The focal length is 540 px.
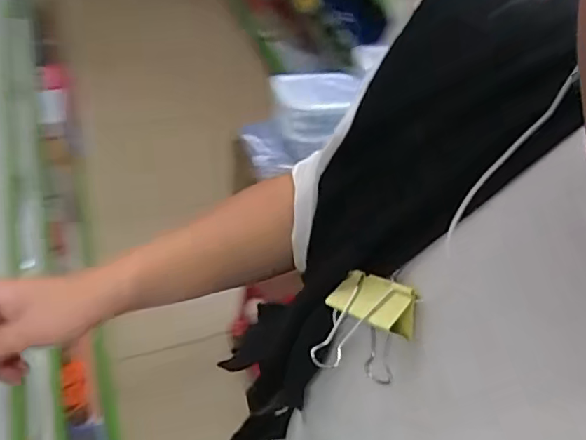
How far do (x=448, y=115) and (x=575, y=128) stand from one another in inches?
2.67

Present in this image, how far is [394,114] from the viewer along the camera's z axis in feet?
1.002

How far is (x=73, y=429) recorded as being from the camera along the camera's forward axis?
1372 mm

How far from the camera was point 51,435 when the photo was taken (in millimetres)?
1078

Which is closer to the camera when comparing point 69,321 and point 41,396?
point 69,321

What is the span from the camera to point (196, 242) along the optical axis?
1.681 feet

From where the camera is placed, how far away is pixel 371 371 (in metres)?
0.310

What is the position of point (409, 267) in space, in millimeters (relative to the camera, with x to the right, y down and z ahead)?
(62, 25, 288)

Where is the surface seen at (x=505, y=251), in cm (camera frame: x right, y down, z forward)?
(10.0, 1.5, 25.3)

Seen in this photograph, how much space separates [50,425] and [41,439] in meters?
0.031

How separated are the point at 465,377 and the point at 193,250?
310 millimetres

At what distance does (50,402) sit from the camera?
108.2cm

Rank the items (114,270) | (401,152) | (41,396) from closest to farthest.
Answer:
(401,152)
(114,270)
(41,396)

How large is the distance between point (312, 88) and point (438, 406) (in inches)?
40.69

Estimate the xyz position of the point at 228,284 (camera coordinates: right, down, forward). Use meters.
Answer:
(-0.067, 0.066, 0.551)

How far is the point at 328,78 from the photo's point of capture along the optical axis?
125.1cm

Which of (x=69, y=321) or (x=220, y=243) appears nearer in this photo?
(x=69, y=321)

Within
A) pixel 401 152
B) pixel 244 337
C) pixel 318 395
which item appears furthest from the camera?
pixel 244 337

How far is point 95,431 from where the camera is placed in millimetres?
1405

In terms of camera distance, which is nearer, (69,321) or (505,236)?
(505,236)

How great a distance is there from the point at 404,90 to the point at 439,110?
2.4 centimetres

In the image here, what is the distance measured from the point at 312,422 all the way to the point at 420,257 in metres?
0.159

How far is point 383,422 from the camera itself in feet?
1.005
